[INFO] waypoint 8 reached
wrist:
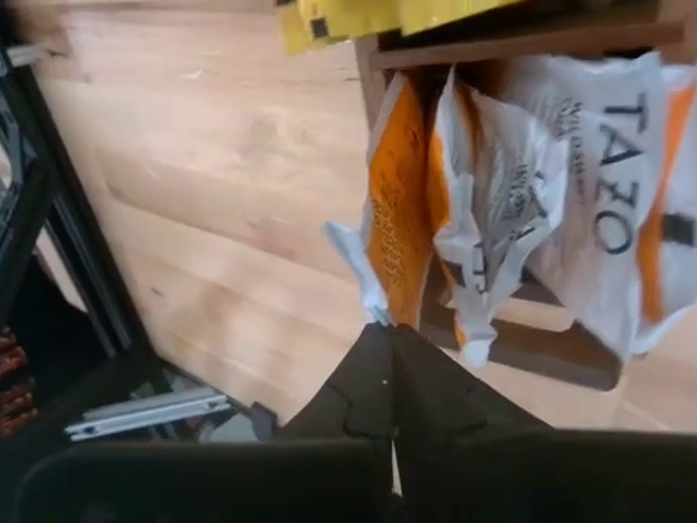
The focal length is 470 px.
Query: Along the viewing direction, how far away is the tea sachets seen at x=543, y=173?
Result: About 11.2 cm
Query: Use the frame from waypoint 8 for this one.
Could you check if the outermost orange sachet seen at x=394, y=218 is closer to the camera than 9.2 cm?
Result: No
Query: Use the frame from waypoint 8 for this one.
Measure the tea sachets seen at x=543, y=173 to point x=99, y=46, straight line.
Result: About 28.1 cm
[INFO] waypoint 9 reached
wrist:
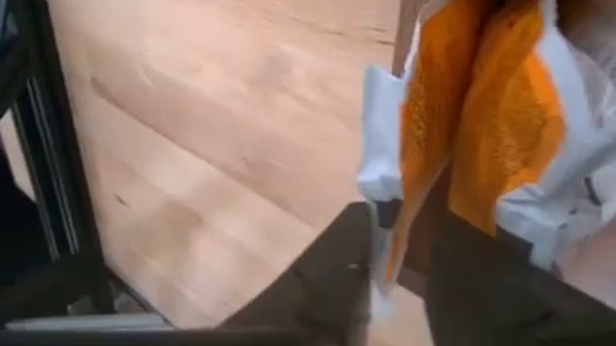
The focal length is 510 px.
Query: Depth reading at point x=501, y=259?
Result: About 7.6 cm
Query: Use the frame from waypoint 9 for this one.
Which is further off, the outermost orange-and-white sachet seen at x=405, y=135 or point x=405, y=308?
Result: Point x=405, y=308
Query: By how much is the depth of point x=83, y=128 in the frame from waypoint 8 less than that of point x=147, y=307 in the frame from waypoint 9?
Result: 13.8 cm
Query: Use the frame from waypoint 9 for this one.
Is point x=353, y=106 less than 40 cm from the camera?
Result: Yes
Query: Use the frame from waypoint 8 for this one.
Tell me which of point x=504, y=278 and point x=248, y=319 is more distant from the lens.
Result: Point x=248, y=319
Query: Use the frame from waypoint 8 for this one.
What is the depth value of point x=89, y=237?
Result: About 41.5 cm
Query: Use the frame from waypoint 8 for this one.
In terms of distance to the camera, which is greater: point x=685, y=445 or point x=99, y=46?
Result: Point x=99, y=46
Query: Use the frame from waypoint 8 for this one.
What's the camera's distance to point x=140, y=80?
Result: About 27.5 cm
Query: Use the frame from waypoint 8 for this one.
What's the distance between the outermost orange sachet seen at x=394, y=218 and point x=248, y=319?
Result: About 25.2 cm
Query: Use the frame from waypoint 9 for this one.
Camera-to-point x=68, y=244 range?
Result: About 50.6 cm
